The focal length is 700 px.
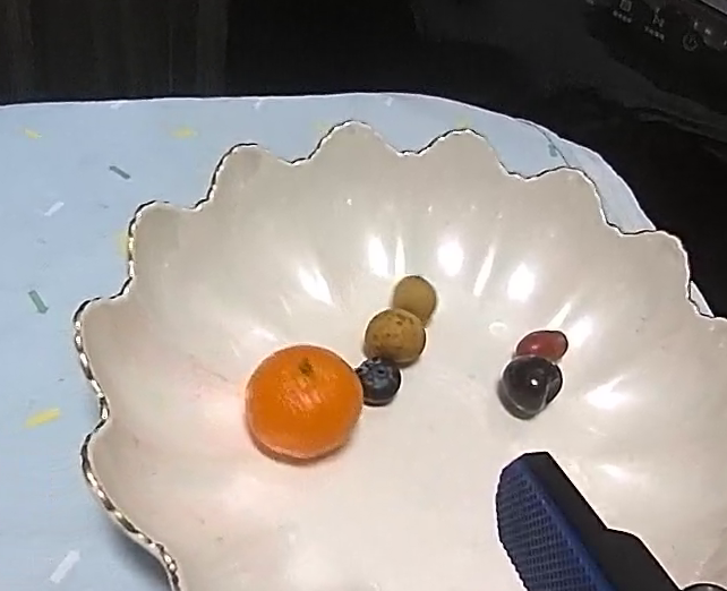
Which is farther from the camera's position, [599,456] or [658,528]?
[599,456]

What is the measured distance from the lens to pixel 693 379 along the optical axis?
11.96 inches

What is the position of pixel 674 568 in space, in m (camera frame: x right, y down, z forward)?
(0.128, 0.107, 0.243)

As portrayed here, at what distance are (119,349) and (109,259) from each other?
4.45 inches

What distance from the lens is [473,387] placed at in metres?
0.33

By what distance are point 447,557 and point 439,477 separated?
0.04 metres

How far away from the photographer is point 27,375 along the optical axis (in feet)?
0.94

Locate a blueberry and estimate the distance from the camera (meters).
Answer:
[379, 378], 0.305 meters

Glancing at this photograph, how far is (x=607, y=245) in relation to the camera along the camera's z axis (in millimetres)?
347

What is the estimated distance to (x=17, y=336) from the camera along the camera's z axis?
0.986ft

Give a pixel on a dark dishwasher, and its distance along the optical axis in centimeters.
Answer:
(566, 3), 49.8 centimeters

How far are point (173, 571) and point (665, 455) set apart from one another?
22.2 centimetres

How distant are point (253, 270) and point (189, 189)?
10.3 cm

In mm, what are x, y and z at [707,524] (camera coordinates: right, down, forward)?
(144, 92, 249)

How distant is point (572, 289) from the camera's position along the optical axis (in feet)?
1.16

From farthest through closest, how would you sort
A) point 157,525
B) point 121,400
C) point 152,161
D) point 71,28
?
point 71,28, point 152,161, point 121,400, point 157,525

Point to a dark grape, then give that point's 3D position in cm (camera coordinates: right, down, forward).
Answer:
(530, 384), at (7.7, 4.0, 30.9)

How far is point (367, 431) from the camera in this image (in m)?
0.30

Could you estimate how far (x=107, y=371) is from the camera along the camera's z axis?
0.24m

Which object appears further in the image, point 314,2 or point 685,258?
point 314,2

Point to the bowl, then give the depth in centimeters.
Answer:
[633,275], 33.8 centimeters
